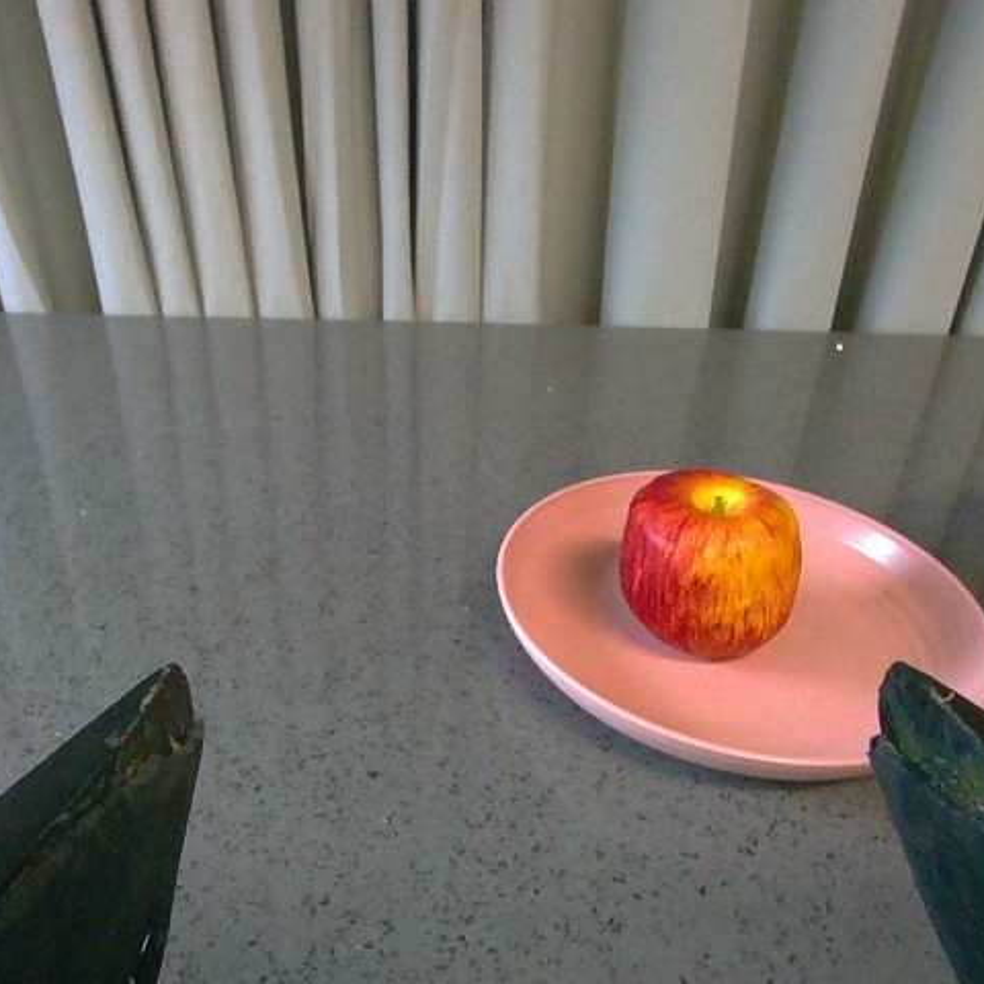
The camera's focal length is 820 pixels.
Query: How far sideways must you move the gripper to be aligned with the apple @ column 710, row 564?
Result: 86 millimetres right.
Query: Is the gripper going to be short of the apple @ column 710, row 564 even after moving 130 millimetres in the direction it points? Return a boolean.
Result: True
